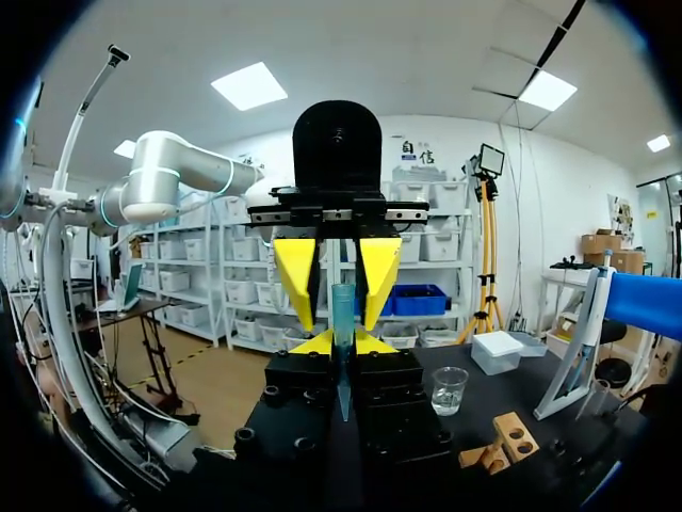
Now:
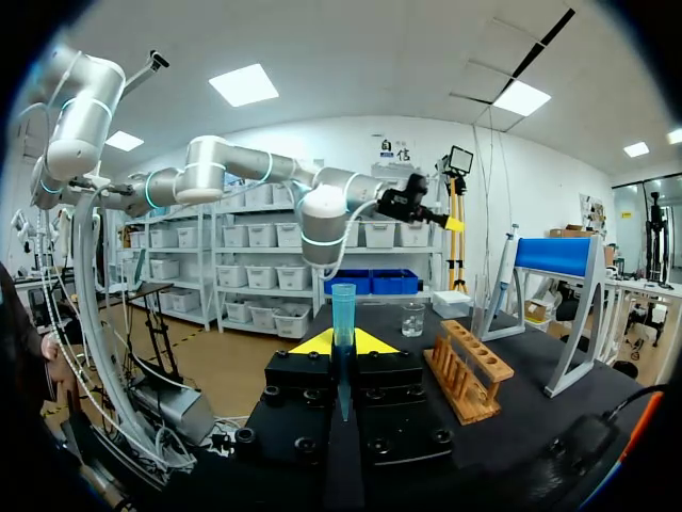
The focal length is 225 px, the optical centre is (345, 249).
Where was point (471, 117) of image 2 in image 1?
[496, 114]
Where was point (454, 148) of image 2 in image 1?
[484, 147]
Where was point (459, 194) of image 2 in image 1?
[490, 199]
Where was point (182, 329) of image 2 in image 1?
[190, 344]
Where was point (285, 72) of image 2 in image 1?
[291, 69]
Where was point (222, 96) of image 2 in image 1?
[227, 100]
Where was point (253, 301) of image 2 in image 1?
[264, 318]
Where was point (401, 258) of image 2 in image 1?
[427, 274]
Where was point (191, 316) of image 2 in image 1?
[200, 331]
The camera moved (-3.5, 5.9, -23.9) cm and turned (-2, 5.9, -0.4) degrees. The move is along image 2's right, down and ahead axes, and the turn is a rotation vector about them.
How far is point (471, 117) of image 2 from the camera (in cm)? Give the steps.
Match in image 1: (496, 114)
Lens distortion: too large to triangulate
Depth ~ 223.9 cm
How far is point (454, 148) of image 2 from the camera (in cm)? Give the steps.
Match in image 1: (484, 147)
Lens distortion: too large to triangulate
Depth ~ 159.7 cm
